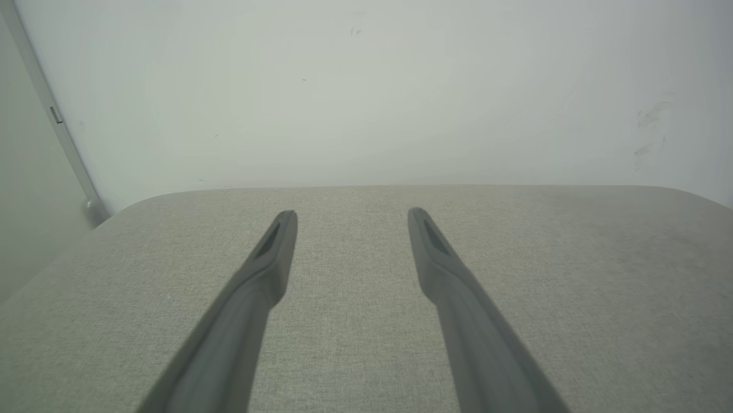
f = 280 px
Kindly provide the distance between the spot at (580, 23) and the spot at (287, 119).
A) 0.33 m
B) 0.65 m
C) 0.17 m
D) 1.27 m
B
Which has the larger distance to the camera, the spot at (200, 374) or the spot at (287, 119)?
A) the spot at (287, 119)
B) the spot at (200, 374)
A
From where the camera sits, does the spot at (106, 342) lie nearer than the spot at (145, 67)?
A) Yes
B) No
A
Depth ordering question: the spot at (565, 179) in front of the spot at (580, 23) relative to the camera?
A) No
B) Yes
A
Checking: how far is the spot at (461, 117) from my camera right now?
A) 0.64 m
B) 0.36 m
C) 1.14 m
A
